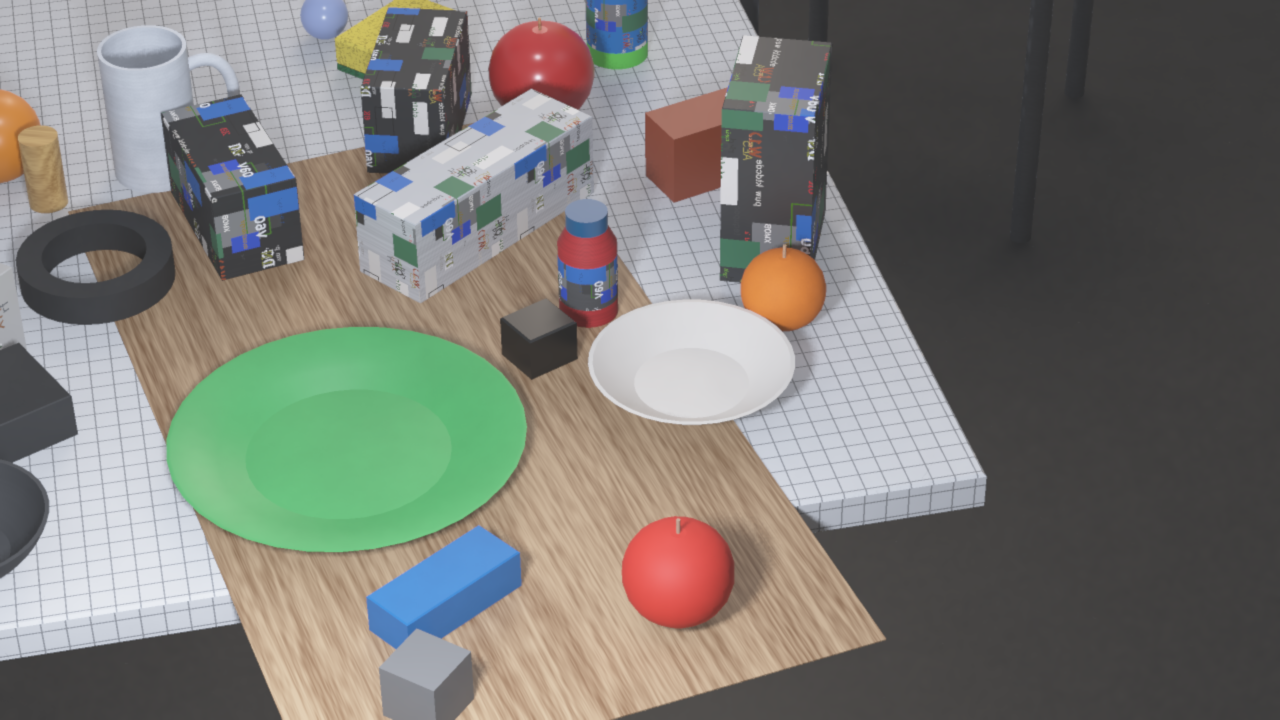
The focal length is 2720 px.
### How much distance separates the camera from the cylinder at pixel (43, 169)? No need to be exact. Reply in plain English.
Along the camera's viewing axis, the cylinder at pixel (43, 169) is 2.0 m out.

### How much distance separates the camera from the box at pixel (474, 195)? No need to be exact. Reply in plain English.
Along the camera's viewing axis, the box at pixel (474, 195) is 2.0 m out.

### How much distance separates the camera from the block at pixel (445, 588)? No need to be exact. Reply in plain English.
Along the camera's viewing axis, the block at pixel (445, 588) is 1.7 m out.

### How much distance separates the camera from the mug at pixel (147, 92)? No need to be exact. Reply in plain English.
Along the camera's viewing axis, the mug at pixel (147, 92) is 2.0 m out.

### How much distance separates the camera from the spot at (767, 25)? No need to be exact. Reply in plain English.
Along the camera's viewing axis, the spot at (767, 25) is 4.0 m out.

